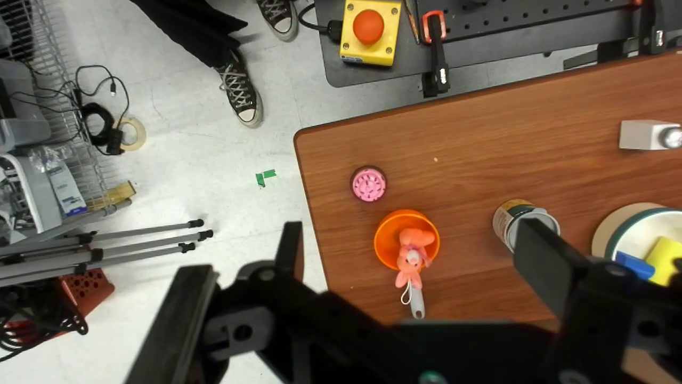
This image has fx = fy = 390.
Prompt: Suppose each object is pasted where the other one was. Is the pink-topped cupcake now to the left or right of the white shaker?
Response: Right

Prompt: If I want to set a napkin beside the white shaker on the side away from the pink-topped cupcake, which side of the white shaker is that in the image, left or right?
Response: Right

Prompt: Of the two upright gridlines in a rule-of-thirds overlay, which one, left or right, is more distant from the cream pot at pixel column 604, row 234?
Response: Left

